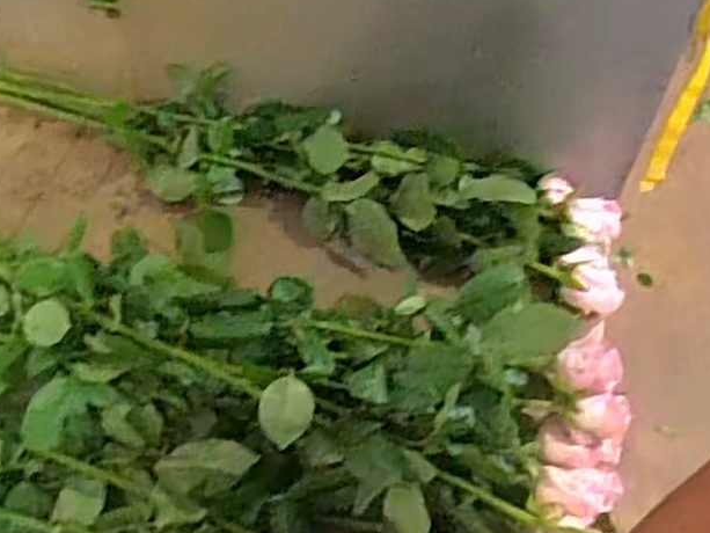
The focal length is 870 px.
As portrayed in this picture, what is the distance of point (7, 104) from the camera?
0.91m

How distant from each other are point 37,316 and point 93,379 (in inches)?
2.52

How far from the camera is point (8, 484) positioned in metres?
0.64

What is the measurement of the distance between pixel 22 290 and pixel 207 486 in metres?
0.21

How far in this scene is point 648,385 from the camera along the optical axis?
158.6cm

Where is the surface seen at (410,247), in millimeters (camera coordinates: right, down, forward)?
(51, -18, 805)

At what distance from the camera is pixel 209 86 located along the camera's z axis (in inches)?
33.49

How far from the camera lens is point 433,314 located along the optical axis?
0.68m

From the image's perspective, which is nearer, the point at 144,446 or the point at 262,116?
the point at 144,446

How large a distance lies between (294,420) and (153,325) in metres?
0.15

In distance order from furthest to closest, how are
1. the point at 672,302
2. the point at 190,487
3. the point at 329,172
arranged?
the point at 672,302
the point at 329,172
the point at 190,487

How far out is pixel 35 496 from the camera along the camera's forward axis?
0.63 m

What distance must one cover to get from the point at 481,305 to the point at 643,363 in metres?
1.01

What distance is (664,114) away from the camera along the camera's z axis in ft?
2.43

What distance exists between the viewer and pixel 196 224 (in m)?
0.84

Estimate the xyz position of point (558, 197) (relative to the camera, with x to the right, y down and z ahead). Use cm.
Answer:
(18.8, -6.4, 82.0)

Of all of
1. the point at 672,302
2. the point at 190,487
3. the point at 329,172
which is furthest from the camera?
the point at 672,302

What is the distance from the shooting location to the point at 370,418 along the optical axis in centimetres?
65.3

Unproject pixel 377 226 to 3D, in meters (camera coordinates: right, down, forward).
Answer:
(0.020, -0.036, 0.795)

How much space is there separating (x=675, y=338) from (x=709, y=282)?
150mm

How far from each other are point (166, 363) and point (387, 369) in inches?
6.53

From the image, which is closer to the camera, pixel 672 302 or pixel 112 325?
pixel 112 325

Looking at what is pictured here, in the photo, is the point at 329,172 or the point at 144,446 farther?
the point at 329,172
